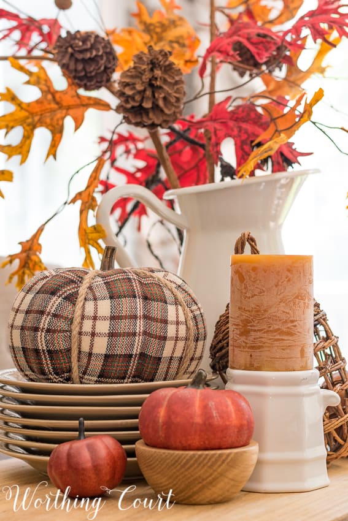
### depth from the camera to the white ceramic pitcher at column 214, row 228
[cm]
111.9 cm

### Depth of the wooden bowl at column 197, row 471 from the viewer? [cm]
83.2 cm

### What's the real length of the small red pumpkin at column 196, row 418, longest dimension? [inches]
3.9 in

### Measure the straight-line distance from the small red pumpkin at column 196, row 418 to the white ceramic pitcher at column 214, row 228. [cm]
33.7 cm

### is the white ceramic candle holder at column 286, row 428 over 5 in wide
No

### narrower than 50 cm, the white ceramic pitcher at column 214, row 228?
Yes

